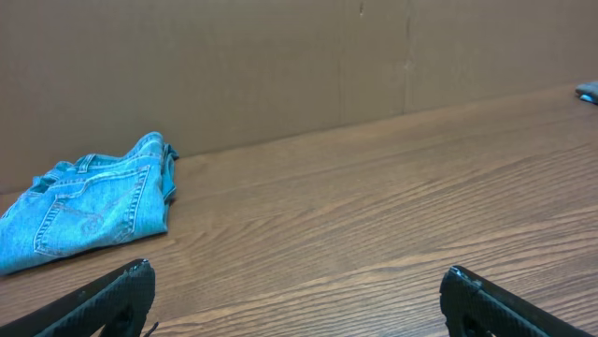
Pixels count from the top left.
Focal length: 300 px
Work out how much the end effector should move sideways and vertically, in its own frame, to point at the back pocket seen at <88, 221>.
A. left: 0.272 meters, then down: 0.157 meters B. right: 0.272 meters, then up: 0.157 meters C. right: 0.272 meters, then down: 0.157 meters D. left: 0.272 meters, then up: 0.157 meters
A
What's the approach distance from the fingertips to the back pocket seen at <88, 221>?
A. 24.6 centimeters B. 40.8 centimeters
A
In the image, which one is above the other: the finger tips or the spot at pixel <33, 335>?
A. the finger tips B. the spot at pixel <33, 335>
A
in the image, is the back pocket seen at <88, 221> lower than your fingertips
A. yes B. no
B
